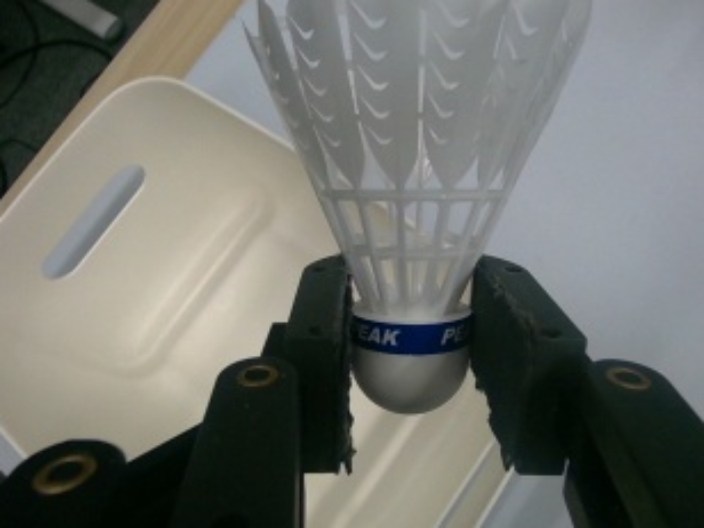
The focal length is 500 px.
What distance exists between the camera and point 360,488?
0.324 meters

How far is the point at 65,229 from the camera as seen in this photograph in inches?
11.09

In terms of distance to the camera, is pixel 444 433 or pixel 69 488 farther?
pixel 444 433

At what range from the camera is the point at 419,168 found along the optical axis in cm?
7.1

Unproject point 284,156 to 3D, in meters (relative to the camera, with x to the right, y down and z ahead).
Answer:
(-0.034, -0.054, 0.251)

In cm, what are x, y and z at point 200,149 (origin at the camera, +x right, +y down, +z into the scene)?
(-9.6, -7.3, 31.7)

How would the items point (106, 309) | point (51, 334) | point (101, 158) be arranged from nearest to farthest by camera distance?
point (101, 158), point (51, 334), point (106, 309)

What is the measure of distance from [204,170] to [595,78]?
296 millimetres

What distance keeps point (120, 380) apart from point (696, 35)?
0.493 m

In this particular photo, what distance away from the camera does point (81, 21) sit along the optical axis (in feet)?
4.391

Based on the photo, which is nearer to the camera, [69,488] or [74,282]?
[69,488]

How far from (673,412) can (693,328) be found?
0.315m

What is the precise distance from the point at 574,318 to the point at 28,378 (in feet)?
1.104

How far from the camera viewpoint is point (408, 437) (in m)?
0.327

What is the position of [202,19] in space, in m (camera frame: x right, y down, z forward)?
(-0.143, -0.234, 0.474)

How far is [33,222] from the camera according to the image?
0.867 ft

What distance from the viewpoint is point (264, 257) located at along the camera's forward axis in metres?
0.377

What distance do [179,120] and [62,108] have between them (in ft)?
4.162

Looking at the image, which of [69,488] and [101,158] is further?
[101,158]

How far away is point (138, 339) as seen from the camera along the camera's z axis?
1.211 feet

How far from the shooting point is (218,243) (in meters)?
0.381

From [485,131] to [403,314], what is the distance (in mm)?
35

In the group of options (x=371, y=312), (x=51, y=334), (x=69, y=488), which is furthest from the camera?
(x=51, y=334)
